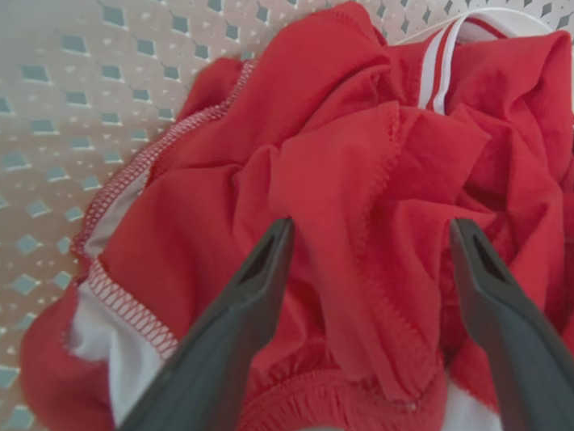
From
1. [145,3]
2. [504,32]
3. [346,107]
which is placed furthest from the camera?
[504,32]

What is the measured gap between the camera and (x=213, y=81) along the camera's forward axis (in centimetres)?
15.9

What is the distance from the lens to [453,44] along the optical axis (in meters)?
0.148

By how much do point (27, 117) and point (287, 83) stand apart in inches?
3.14

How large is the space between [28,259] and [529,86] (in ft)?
0.594

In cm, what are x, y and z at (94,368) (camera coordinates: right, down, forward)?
(-5.4, 4.4, 12.2)

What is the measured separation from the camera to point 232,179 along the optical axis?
0.150 meters

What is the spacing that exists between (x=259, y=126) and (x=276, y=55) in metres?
0.028

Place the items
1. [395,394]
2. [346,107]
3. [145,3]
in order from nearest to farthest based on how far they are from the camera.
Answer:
[395,394] → [145,3] → [346,107]

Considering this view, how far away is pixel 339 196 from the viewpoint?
11.1 centimetres

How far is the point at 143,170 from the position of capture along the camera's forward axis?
0.169 m

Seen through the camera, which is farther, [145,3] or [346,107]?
[346,107]

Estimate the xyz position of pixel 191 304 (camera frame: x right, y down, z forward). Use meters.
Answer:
(-0.031, 0.030, 0.138)

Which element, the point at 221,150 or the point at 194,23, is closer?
the point at 194,23

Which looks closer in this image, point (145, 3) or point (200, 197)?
point (145, 3)

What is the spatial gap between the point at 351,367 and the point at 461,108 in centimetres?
9.8

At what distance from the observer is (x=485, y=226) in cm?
12.1

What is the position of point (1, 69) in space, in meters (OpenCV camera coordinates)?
(-0.069, -0.036, 0.108)

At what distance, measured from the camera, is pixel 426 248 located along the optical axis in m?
0.107

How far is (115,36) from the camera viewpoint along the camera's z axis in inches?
4.77

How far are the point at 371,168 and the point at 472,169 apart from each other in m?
0.045

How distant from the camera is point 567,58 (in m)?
0.132
